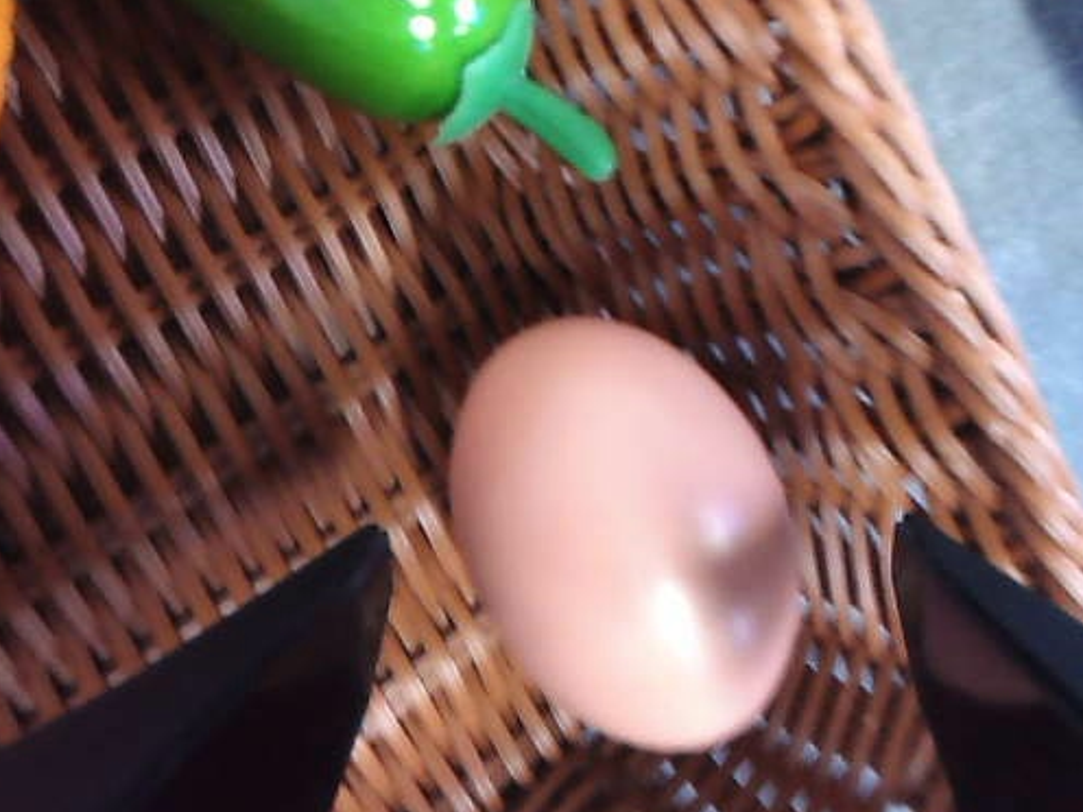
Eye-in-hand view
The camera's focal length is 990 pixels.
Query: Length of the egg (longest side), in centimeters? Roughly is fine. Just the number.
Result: 6
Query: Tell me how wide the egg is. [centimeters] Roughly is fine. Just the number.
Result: 4
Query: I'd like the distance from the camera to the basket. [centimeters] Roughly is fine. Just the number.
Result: 14
